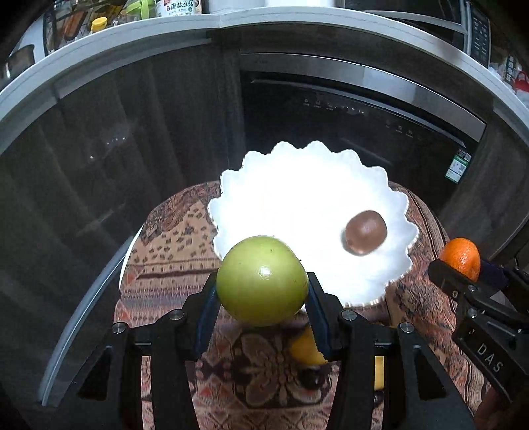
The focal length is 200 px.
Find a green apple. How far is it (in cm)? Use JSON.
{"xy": [261, 279], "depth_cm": 8.8}
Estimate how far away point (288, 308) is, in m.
0.09
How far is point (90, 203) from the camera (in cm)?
25.5
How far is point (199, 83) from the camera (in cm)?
36.6
